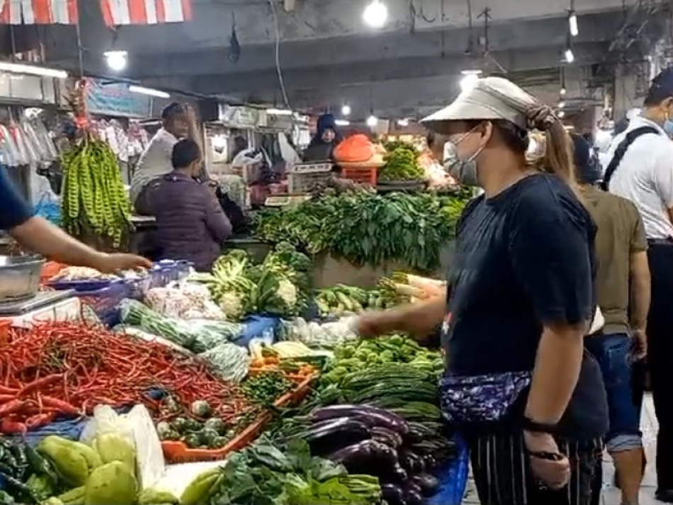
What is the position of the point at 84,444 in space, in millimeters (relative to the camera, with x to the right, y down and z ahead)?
(-714, 546, 2581)

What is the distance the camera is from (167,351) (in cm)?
391

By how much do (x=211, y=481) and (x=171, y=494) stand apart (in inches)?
4.7

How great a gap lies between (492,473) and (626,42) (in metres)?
13.4

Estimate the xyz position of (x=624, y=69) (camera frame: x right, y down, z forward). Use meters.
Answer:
(5.52, -3.50, 17.73)

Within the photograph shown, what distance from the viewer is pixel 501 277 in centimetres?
254

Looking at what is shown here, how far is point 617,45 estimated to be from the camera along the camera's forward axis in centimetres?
1577

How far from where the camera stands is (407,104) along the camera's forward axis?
2802 cm

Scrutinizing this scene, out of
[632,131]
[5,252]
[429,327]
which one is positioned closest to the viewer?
[429,327]

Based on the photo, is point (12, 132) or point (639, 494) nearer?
point (639, 494)

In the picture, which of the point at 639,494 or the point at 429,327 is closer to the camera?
the point at 429,327

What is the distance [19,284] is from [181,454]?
1050mm

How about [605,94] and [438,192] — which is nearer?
[438,192]

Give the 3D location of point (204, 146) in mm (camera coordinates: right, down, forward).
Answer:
(-2227, -1789, 15430)

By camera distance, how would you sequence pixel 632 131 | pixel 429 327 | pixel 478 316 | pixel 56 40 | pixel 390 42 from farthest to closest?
pixel 390 42
pixel 56 40
pixel 632 131
pixel 429 327
pixel 478 316

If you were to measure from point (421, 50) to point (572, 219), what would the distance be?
15.7 m

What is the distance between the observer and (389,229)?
7.02 metres

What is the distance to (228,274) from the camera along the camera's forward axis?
582cm

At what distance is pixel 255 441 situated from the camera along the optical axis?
3054 millimetres

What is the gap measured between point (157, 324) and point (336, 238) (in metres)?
2.92

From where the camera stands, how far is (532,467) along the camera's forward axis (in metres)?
2.64

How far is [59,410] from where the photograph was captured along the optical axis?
9.94 feet

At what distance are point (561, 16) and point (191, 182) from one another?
756cm
